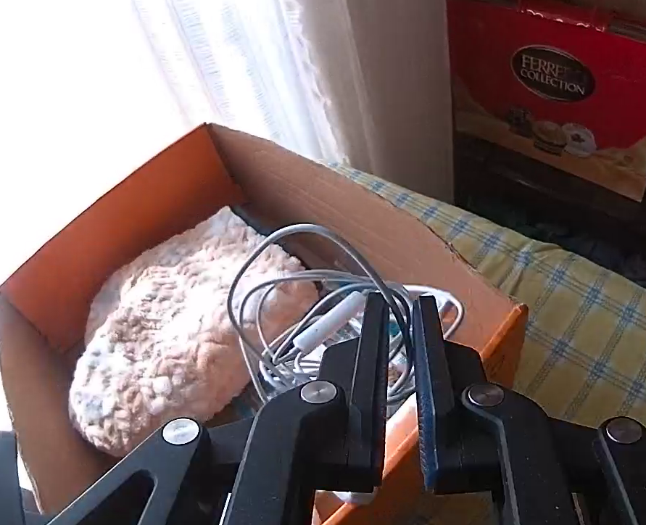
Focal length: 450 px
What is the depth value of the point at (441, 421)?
It's 3.0 inches away.
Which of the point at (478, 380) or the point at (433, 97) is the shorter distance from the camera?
Should be the point at (478, 380).
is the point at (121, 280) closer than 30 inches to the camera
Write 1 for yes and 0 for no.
1
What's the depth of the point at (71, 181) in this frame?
Looks like 17.4 inches.
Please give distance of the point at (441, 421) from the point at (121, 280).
Estimated: 12.0 inches.
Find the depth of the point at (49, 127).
About 15.2 inches.
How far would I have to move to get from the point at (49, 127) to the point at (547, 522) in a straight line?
~19.4 inches
